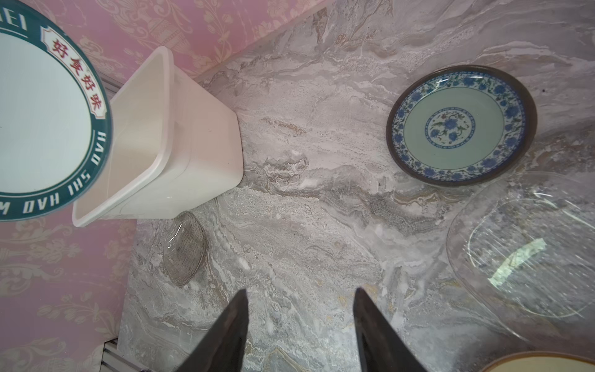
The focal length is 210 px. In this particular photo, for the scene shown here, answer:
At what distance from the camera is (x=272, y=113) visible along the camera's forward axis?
446 millimetres

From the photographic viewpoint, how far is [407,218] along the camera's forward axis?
0.28 metres

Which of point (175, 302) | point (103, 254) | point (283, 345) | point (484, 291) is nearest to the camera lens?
point (484, 291)

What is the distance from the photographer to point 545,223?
0.715 ft

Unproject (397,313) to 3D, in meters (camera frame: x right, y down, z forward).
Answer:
(0.126, 0.158, 0.267)

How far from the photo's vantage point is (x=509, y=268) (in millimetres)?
225

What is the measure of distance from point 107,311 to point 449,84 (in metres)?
0.97

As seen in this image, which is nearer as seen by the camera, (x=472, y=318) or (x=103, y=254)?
(x=472, y=318)

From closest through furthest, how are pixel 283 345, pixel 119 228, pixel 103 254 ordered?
1. pixel 283 345
2. pixel 103 254
3. pixel 119 228

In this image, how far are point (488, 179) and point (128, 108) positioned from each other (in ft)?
2.08

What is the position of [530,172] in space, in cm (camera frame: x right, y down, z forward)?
(25.5, -0.9, 23.0)

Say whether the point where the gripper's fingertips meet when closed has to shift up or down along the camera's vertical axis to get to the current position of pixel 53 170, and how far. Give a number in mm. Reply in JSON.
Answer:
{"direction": "up", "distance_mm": 58}

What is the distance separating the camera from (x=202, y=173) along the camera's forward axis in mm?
365

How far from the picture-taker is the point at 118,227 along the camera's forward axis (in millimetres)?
666

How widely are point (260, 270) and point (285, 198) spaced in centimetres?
13.2

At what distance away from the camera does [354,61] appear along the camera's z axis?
371 mm

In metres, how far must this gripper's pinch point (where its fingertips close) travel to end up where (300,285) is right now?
0.27

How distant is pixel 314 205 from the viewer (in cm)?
35.5

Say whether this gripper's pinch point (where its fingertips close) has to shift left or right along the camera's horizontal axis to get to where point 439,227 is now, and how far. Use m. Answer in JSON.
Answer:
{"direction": "right", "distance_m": 0.178}

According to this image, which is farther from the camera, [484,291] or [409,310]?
[409,310]

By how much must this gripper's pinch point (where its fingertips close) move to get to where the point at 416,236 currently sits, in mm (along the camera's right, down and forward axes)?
(154, 17, 179)

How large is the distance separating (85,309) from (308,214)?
710 millimetres

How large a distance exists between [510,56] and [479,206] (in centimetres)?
18.1

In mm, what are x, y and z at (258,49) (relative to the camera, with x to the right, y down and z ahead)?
(-99, -303, 513)

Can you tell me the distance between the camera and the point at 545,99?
0.771 ft

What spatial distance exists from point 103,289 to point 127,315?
0.412ft

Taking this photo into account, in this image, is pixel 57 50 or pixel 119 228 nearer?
pixel 57 50
